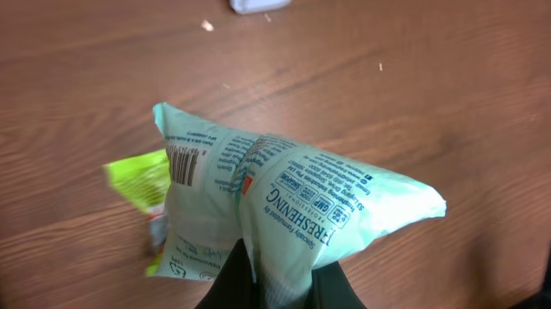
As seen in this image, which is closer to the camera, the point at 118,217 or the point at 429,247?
the point at 118,217

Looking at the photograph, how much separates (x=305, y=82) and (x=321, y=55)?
0.052 meters

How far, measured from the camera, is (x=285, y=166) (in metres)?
0.092

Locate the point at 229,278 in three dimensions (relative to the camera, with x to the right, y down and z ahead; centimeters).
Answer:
(-1.1, 3.0, 6.8)

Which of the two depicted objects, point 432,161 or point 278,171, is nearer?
point 278,171

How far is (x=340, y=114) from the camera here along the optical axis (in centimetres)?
43.5

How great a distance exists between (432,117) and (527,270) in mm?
327

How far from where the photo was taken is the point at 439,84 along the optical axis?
47.7cm

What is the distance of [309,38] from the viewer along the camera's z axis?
0.432m

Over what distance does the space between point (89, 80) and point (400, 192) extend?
410mm

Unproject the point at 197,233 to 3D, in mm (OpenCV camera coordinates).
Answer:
(-30, 31, 110)

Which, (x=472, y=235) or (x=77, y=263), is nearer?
(x=77, y=263)

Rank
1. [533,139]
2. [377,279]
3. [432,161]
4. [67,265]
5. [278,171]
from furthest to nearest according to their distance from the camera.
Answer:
[533,139] → [432,161] → [377,279] → [67,265] → [278,171]

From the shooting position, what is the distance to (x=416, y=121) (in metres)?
0.463

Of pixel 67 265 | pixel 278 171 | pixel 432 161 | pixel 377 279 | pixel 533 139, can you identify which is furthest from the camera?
pixel 533 139

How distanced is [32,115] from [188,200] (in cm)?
36.4

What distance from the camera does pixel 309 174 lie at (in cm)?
8.6

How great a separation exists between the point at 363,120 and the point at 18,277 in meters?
0.500

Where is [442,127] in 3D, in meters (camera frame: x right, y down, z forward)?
(0.283, -0.046, 0.473)

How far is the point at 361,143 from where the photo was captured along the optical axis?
0.439 m

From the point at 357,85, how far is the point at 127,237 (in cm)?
39.5

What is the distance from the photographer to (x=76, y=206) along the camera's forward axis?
35.2cm

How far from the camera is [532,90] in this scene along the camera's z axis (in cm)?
51.9
